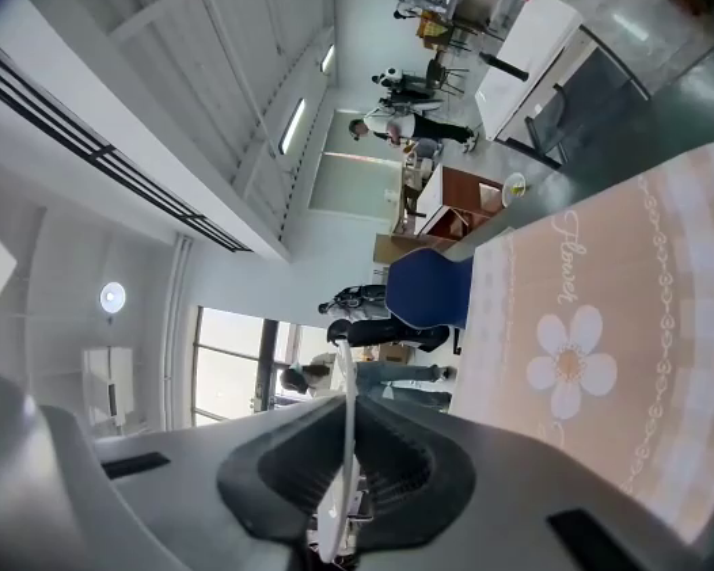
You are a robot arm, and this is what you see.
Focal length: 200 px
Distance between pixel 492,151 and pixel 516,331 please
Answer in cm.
About 226 cm.

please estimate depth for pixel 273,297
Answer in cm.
The depth is 373 cm.

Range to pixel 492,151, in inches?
Roughly 66 in from the viewpoint.

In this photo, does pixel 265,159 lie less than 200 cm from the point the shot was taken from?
No.

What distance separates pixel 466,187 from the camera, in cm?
It's about 142 cm away.

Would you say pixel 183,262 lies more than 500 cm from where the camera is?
No.

